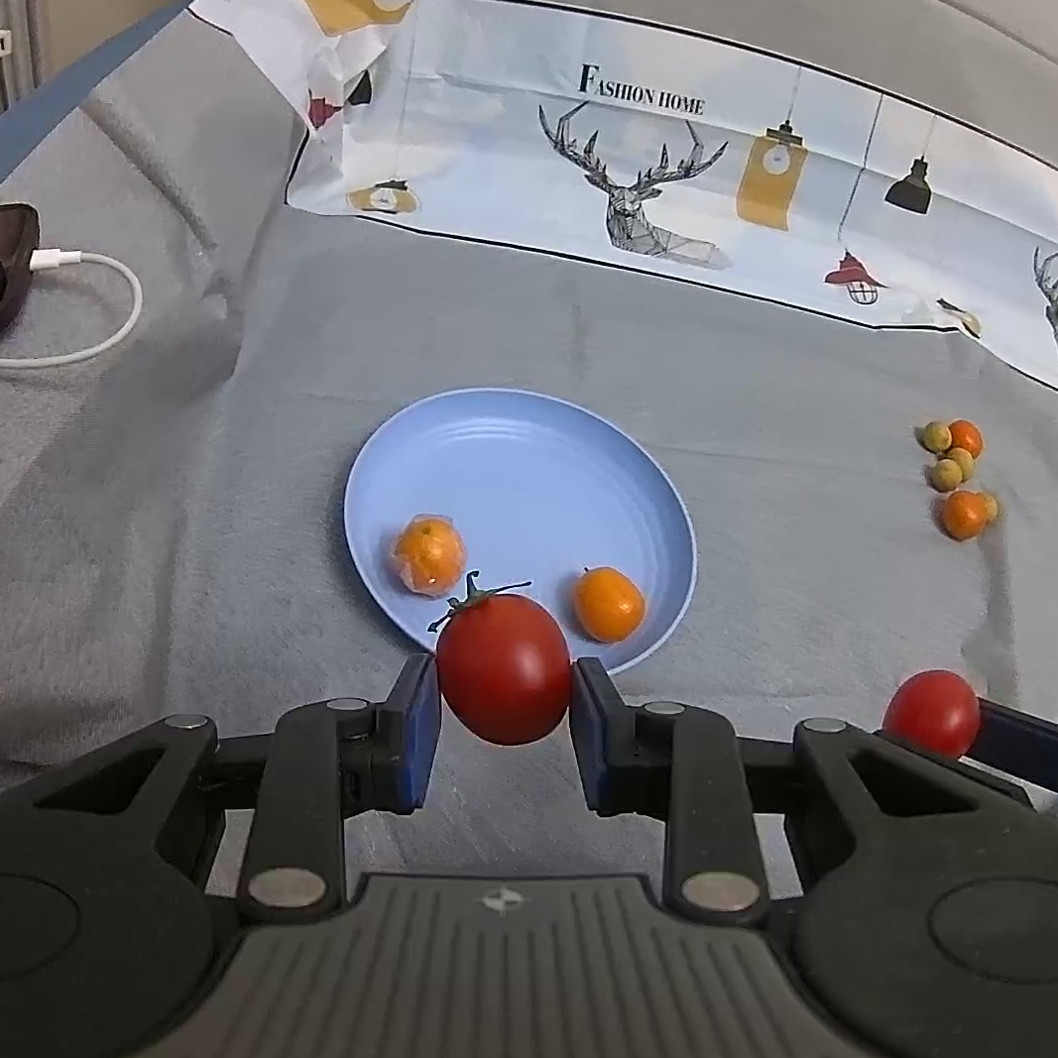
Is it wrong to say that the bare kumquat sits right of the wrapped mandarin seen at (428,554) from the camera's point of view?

no

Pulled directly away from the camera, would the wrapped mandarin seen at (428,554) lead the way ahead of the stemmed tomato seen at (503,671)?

yes

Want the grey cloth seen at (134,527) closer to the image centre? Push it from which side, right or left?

left

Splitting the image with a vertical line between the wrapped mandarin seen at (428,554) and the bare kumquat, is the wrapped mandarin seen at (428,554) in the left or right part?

left

